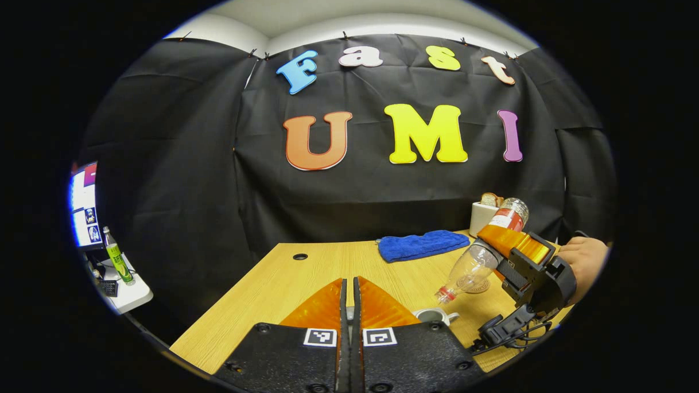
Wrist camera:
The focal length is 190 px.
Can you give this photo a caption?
A fisheye view of grippers over a wooden table, with colourful letters reading "Fast UMI" on a black curtain behind.
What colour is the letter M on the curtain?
The letter M is bright yellow.
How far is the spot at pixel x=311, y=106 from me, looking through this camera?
Close to 30.1 in.
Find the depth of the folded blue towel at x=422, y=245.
It's 21.9 in away.
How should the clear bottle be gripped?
Hold it gently but firmly around its body so it neither slips nor gets crushed.
